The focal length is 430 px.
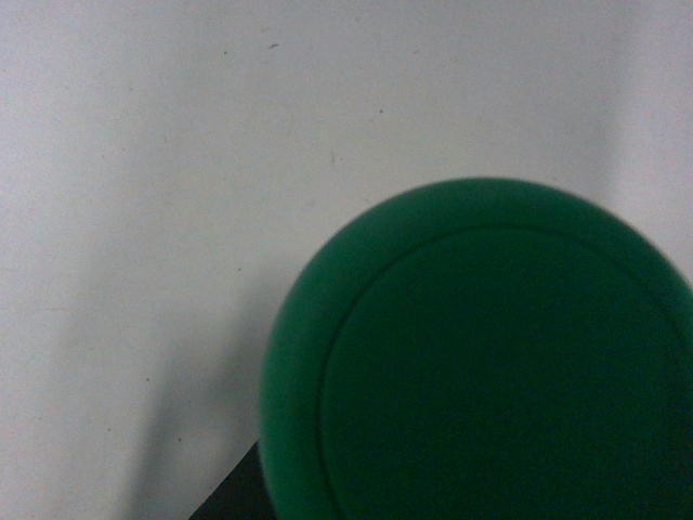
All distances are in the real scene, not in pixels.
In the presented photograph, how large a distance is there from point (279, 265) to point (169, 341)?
3.3 cm

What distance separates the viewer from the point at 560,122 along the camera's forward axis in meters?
0.121

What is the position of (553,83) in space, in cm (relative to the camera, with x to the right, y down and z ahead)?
(5.7, -5.2, 12.2)

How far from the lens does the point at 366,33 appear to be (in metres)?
0.122

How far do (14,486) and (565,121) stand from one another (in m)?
0.168

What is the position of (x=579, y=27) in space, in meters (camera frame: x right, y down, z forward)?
(0.066, -0.070, 0.125)

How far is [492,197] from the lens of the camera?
6.0 cm

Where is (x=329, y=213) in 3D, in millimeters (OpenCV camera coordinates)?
(-7, -14, 114)

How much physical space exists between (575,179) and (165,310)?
0.114 m

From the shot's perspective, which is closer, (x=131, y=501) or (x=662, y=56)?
(x=131, y=501)

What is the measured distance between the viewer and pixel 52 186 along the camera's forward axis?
0.112 meters

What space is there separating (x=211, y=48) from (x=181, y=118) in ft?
0.073

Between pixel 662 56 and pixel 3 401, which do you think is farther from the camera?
pixel 662 56

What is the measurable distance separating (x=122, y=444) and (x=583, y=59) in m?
0.161

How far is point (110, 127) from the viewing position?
0.379 ft

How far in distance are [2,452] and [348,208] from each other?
0.335ft

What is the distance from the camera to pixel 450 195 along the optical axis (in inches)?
2.40

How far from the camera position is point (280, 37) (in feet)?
0.398

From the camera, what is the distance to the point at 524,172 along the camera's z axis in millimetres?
118

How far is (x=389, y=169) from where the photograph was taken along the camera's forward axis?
11.7 centimetres
